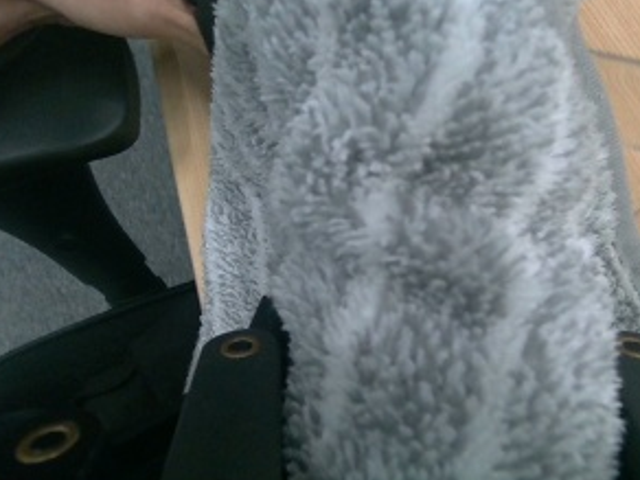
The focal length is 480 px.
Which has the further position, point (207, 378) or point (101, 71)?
point (101, 71)

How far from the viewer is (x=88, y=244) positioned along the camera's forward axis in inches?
16.08

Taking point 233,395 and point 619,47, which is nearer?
point 233,395

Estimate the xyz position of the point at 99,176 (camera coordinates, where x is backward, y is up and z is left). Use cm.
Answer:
(-106.5, 13.6, 46.7)

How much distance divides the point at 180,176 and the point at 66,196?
11.5 cm

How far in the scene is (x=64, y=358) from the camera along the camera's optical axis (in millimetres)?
443

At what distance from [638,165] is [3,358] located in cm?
55.9

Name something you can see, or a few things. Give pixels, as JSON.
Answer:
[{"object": "grey fluffy towel", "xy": [428, 198]}]

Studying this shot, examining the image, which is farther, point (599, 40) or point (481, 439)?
point (599, 40)

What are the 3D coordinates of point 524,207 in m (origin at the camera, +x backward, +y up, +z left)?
(-0.061, 0.004, -0.027)

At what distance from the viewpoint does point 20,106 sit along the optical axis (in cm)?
27.2

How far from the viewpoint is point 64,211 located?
0.37 m

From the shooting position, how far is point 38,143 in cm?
26.3

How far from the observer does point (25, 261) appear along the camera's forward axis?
3.319 ft

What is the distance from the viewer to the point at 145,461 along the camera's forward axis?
6.9cm

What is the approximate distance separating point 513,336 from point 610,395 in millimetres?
15

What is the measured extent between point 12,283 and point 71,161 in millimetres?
881

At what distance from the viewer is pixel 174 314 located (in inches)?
14.82
